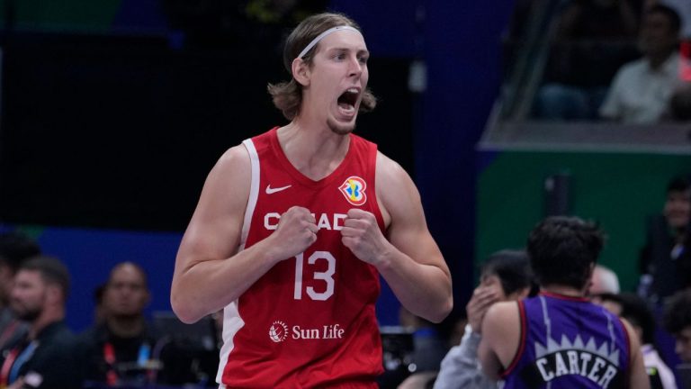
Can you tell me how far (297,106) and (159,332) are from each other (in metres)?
8.51

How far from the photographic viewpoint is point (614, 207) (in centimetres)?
1769

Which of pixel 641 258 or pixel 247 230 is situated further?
pixel 641 258

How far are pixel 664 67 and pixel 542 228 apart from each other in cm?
932

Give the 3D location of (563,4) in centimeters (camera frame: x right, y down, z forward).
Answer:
(174, -151, 1969)

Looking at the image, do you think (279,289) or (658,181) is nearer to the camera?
(279,289)

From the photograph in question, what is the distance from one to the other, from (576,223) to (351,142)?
170 centimetres

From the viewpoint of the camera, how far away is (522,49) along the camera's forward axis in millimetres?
19078

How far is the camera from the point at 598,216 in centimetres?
1772

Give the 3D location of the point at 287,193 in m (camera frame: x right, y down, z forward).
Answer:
(-0.18, 0.00, 7.73)

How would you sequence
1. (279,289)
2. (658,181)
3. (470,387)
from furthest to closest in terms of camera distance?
(658,181) → (470,387) → (279,289)

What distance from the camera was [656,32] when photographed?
18609 millimetres

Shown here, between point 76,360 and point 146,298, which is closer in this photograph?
point 76,360

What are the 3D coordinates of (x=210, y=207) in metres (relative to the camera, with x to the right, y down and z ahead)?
(-0.42, 0.04, 7.68)

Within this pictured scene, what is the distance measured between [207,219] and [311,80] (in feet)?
1.90

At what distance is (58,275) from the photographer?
15.8 m

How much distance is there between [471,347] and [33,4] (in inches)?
474

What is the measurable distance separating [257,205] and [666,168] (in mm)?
10147

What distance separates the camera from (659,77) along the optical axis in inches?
731

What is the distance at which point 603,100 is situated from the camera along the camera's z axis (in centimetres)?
1897

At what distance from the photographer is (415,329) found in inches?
689

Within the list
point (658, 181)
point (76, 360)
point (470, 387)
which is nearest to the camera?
point (470, 387)

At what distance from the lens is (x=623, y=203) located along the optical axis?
1766cm
